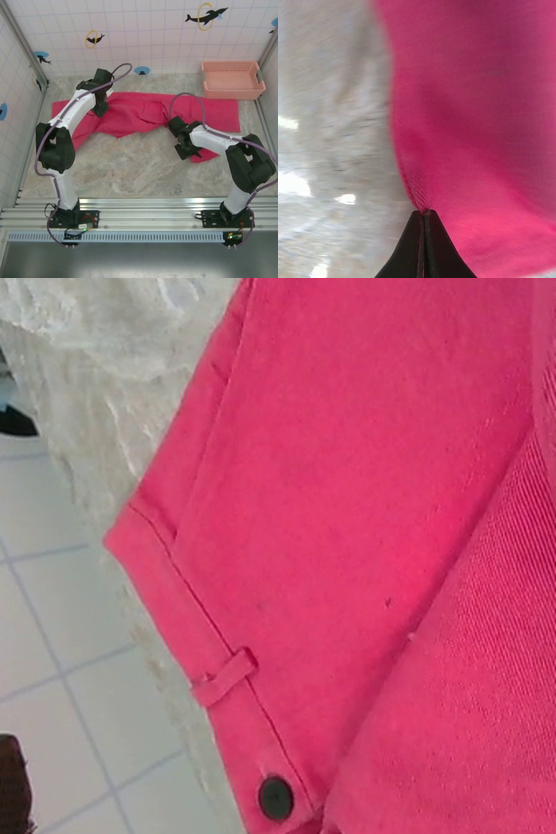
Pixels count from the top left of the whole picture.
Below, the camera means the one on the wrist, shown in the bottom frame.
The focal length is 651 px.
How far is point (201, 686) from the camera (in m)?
0.34
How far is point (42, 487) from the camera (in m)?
0.48
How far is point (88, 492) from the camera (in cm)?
40.1
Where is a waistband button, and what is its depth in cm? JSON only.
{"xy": [277, 798], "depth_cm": 31.0}
